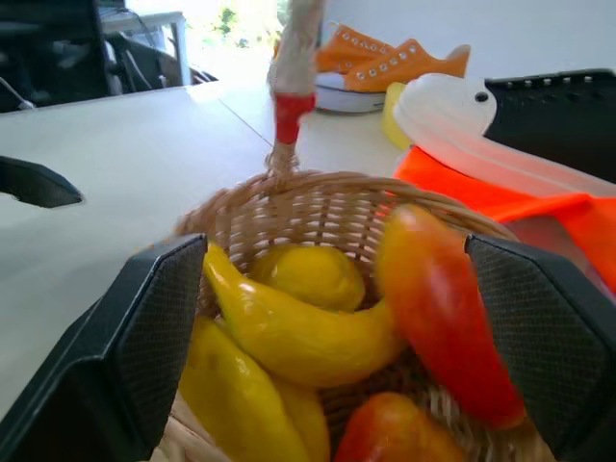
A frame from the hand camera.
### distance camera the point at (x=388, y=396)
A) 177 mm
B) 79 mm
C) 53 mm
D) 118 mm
A

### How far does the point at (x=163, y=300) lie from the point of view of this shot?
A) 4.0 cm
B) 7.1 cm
B

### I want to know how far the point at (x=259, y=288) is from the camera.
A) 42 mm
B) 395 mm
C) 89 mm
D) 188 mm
D

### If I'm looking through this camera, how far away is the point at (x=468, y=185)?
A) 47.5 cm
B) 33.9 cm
B

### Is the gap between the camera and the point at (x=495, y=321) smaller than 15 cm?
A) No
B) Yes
B

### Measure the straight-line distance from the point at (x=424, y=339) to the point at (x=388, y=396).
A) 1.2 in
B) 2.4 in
A

